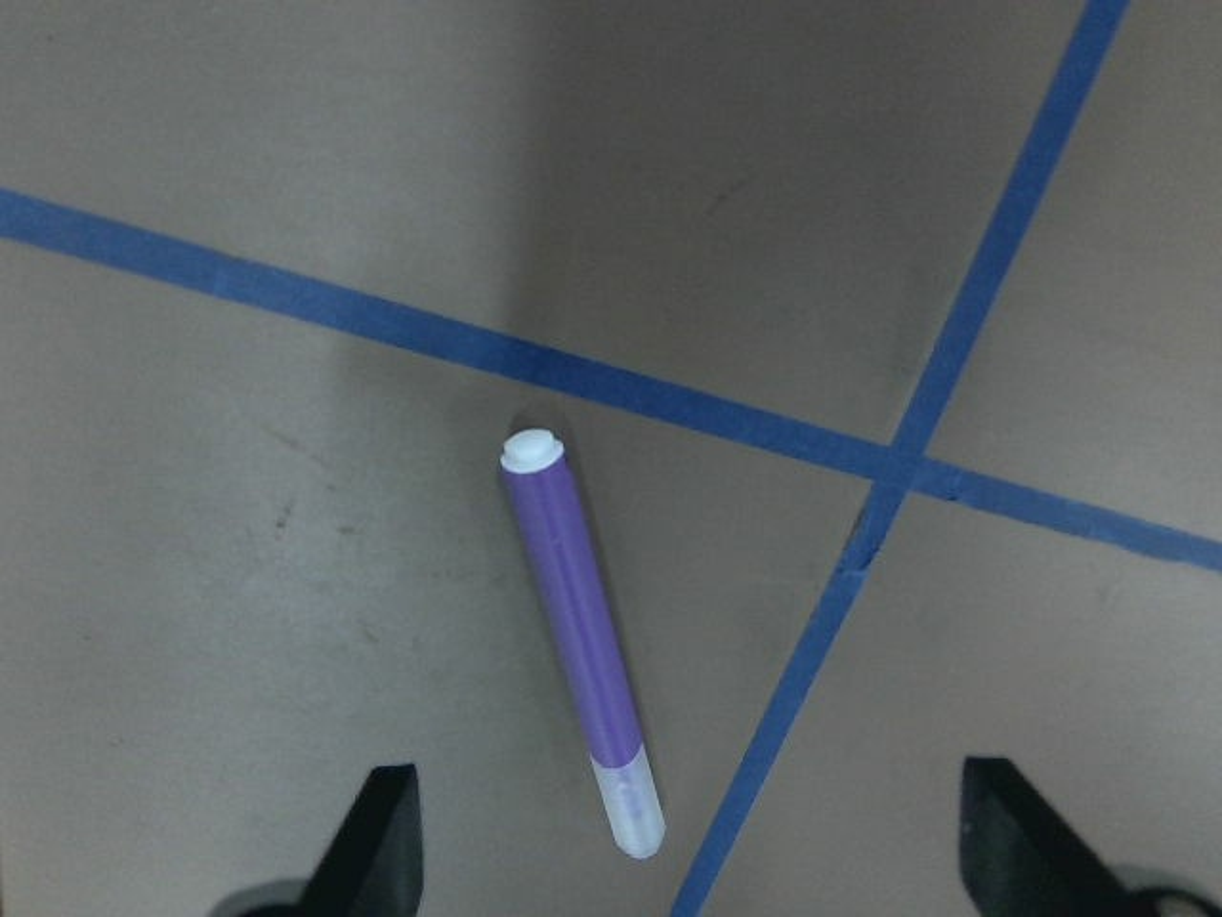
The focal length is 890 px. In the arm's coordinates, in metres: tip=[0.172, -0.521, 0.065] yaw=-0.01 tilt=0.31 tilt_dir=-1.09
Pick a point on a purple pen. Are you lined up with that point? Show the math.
Purple pen: at (548, 516)
Going straight down, the gripper lands at: (618, 568)
Offset right in the image ≈ -0.017 m
Offset up in the image ≈ 0.022 m
Image right, in the arm's axes = (cos(yaw), sin(yaw)) = (cos(-0.01), sin(-0.01)) = (1.000, -0.010)
Image up, in the arm's axes = (-sin(yaw), cos(yaw)) = (0.010, 1.000)
Move = offset right × image right + offset up × image up = -0.017 × (1.000, -0.010) + 0.022 × (0.010, 1.000) = (-0.017, 0.022) m
Goal = tip + move = (0.172, -0.521) + (-0.017, 0.022) = (0.155, -0.499) m
Length of the move = √((-0.017)² + 0.022²) = 0.028 m
Lined up (within 0.02 m)? 0.028 ≥ 0.02, so no
